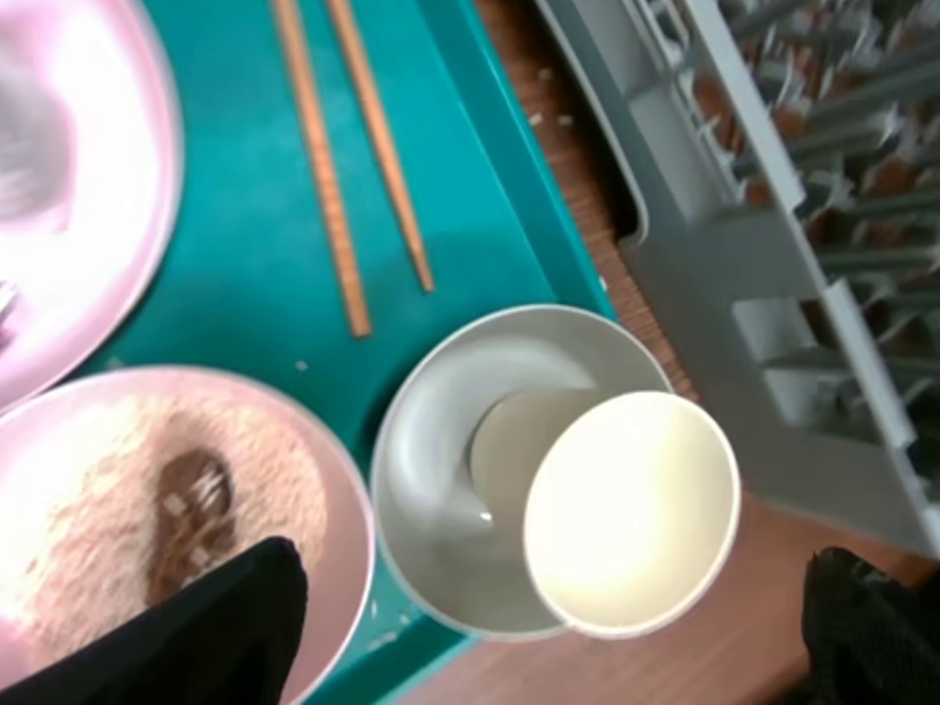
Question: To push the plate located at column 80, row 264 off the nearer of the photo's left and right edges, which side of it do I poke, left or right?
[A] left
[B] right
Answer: [B] right

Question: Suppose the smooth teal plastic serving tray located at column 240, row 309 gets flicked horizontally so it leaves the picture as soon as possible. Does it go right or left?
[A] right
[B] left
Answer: [B] left

